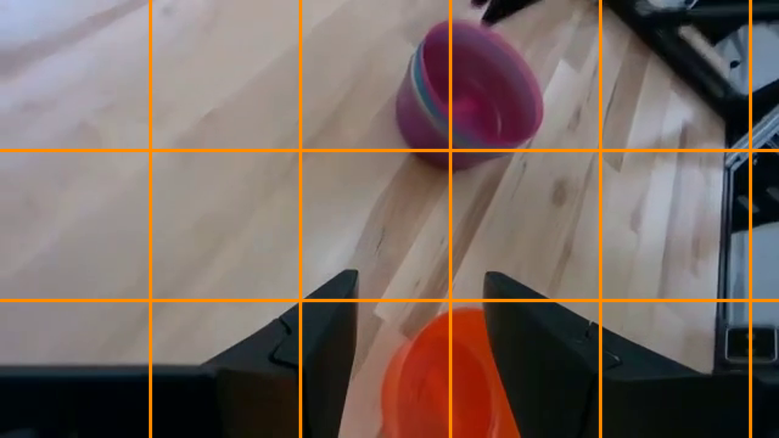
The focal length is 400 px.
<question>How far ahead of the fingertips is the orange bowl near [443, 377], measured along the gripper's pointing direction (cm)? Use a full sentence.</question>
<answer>The orange bowl near [443, 377] lies ahead of the gripper tips, along the gripper axis, by 13.8 centimeters.</answer>
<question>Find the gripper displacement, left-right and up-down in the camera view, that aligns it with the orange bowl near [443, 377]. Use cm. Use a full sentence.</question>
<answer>The in-plane displacement between the gripper axis and the orange bowl near [443, 377] amounts to 2.7 centimeters right and 15.1 centimeters down.</answer>
